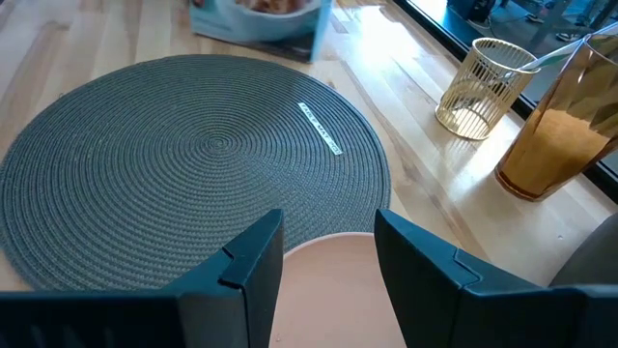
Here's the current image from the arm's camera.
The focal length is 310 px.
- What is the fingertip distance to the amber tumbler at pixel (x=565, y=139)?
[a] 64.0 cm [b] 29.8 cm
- [b]
